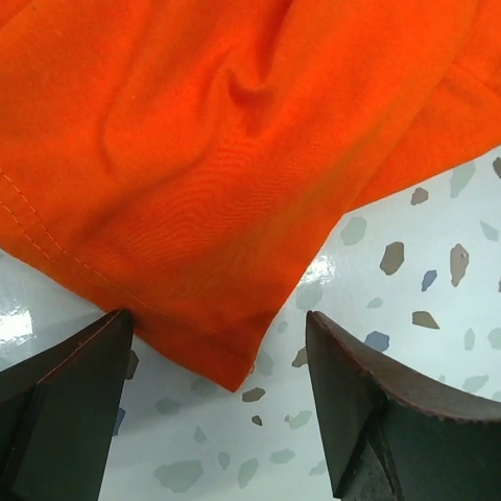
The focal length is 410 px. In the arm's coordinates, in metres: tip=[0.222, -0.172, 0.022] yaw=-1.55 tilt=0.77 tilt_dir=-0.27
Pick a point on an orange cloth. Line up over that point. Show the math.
Orange cloth: at (166, 153)
Where the gripper would land: (213, 317)
Offset right in the picture ≈ -0.018 m
Offset up in the picture ≈ 0.057 m
Picture right, in the arm's axes = (cos(yaw), sin(yaw)) = (cos(-1.55), sin(-1.55)) = (0.021, -1.000)
Picture up, in the arm's axes = (-sin(yaw), cos(yaw)) = (1.000, 0.021)
Move = offset right × picture right + offset up × picture up = -0.018 × (0.021, -1.000) + 0.057 × (1.000, 0.021) = (0.057, 0.019) m
Goal = tip + move = (0.222, -0.172) + (0.057, 0.019) = (0.279, -0.153) m
Length of the move = √(0.057² + 0.019²) = 0.060 m
Lined up already (within 0.02 m)? 0.060 ≥ 0.02, so no
